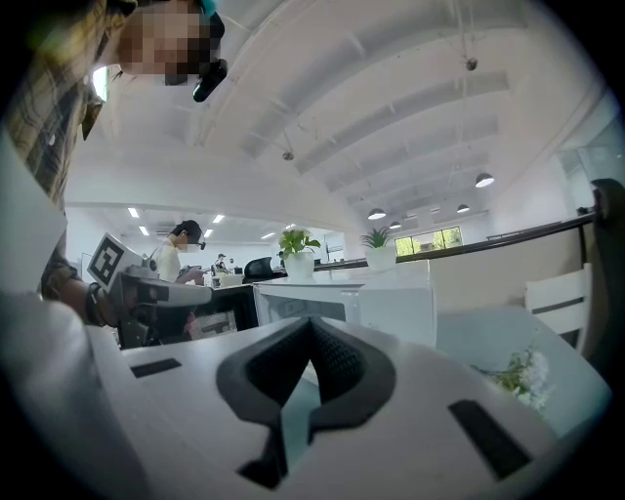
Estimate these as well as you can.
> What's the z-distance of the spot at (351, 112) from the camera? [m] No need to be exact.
2.2
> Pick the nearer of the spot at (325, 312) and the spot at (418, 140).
spot at (325, 312)
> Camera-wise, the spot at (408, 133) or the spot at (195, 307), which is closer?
spot at (195, 307)
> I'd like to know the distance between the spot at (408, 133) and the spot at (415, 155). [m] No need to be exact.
0.8
